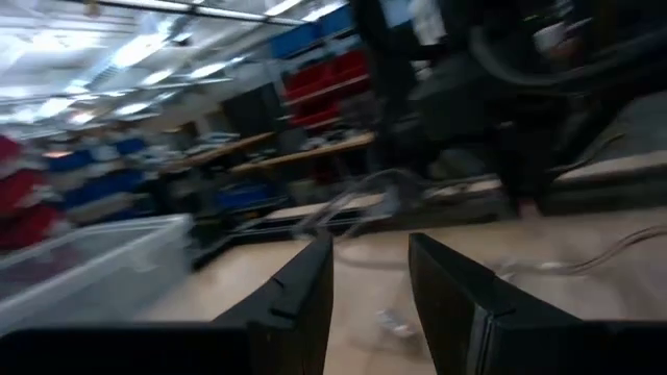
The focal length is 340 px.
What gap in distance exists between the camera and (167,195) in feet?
11.145

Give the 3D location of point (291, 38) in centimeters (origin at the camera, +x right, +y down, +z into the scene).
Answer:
(-45.1, -154.6, 341.0)

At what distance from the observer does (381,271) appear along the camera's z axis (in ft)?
1.298

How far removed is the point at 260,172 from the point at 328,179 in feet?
2.264

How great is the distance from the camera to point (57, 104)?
4394mm

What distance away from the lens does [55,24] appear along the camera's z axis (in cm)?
360.4

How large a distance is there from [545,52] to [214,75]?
4.867m

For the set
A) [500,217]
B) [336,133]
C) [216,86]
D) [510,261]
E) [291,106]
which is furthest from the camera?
[216,86]

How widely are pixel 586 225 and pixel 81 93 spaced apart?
5695mm

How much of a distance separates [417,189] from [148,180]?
3583 millimetres

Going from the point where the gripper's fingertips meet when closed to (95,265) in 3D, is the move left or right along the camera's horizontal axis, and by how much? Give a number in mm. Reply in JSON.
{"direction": "left", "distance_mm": 148}

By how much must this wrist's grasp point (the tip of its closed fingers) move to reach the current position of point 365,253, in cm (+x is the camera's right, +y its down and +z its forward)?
(2.9, 6.5, 34.2)

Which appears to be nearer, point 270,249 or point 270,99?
point 270,249

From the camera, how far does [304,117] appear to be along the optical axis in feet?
11.694

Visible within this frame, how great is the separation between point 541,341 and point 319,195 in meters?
3.600

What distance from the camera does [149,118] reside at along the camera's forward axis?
4820mm

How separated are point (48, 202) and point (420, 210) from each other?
3.710m

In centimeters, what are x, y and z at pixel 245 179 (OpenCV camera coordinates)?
(-91.9, -11.0, 343.7)

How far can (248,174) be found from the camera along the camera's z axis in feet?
11.082

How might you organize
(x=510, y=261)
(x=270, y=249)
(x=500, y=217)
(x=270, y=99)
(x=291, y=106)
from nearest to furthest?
(x=510, y=261) → (x=500, y=217) → (x=270, y=249) → (x=291, y=106) → (x=270, y=99)

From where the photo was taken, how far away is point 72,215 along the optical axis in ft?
10.641

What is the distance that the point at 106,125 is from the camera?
181.74 inches

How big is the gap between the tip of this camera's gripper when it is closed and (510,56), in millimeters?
181

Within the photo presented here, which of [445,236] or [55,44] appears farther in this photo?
[55,44]

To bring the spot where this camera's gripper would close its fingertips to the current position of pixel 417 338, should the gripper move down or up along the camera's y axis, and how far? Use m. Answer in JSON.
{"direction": "down", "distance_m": 0.095}

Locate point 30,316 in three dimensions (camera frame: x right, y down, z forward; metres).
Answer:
(-0.155, 0.064, 0.170)

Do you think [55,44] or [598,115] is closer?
[598,115]
